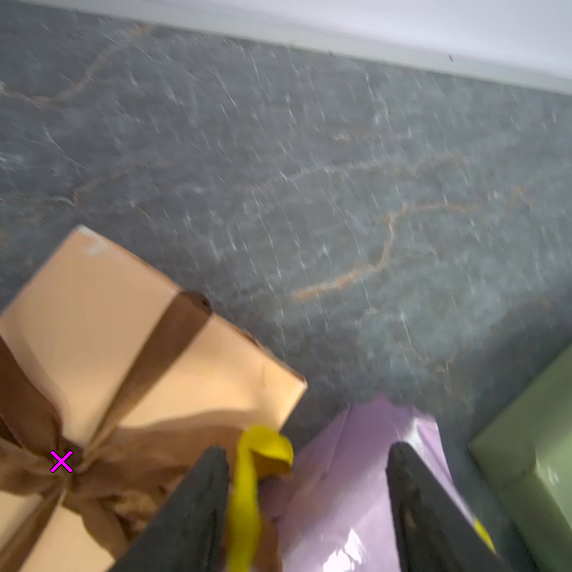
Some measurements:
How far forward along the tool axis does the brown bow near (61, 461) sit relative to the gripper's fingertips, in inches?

about 0.8 inches

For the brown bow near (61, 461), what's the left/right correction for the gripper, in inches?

left: 3.7 inches

